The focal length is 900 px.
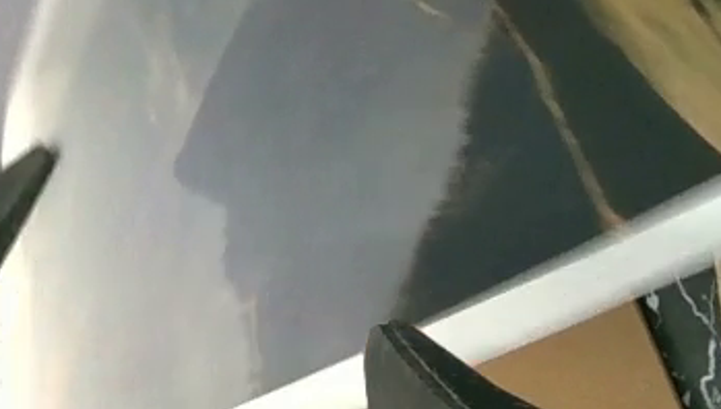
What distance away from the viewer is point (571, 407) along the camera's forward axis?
43.4 centimetres

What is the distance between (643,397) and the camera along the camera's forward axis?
0.398m

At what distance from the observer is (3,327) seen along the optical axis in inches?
11.80

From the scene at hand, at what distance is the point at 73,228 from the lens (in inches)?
11.75

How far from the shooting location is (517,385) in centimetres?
46.1

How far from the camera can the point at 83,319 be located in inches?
10.81

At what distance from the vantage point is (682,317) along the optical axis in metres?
0.379

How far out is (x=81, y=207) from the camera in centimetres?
30.2

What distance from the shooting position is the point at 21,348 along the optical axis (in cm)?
28.7
